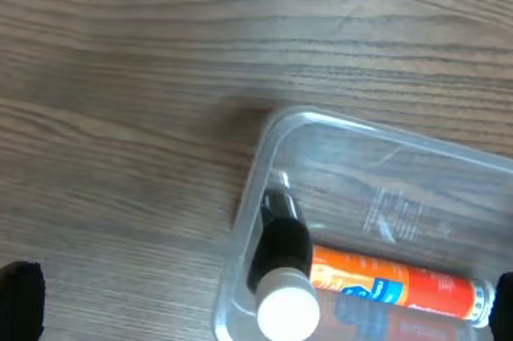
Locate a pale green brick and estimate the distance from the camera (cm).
Not in the image.
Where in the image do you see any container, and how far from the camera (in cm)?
<437, 145>, 33.4 centimeters
